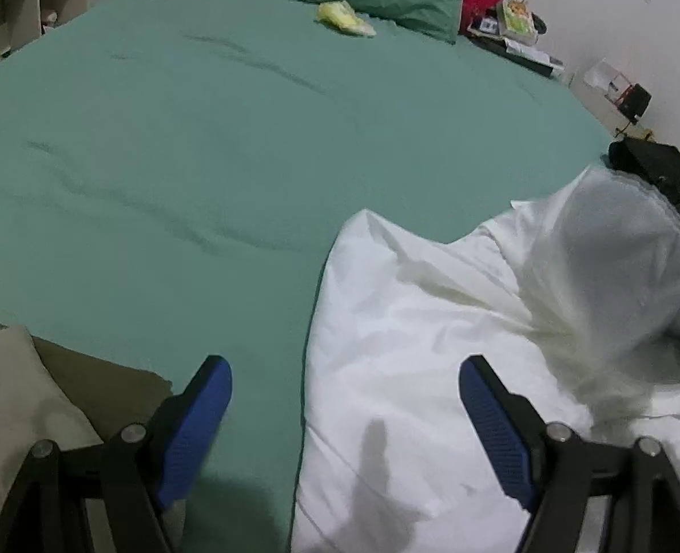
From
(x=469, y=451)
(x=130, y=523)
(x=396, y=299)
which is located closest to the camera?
(x=130, y=523)

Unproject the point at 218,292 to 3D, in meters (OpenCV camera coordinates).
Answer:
(-0.074, 0.010, 0.203)

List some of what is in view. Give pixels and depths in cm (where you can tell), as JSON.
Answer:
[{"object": "large white garment", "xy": [426, 335], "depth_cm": 21.4}, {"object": "green bed", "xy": [211, 139], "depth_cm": 28.1}, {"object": "desk", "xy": [3, 2]}]

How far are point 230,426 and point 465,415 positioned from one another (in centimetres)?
13.3

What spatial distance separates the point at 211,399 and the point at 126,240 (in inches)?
6.36

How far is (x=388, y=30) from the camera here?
26.27 inches

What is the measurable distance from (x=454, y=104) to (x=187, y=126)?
1.262 feet

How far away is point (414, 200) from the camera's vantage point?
29.9cm

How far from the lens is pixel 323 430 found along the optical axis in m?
0.166

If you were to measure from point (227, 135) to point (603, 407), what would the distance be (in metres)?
0.390

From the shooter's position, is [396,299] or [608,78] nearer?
[396,299]

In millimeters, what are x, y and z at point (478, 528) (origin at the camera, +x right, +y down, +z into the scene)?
(78, 144, 149)

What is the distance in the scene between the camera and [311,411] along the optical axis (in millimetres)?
171

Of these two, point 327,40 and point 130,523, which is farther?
point 327,40

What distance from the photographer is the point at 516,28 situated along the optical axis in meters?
0.867

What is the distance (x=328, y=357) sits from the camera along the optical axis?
189 millimetres

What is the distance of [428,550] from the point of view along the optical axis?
13.9 cm

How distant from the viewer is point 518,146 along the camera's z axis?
17.47 inches
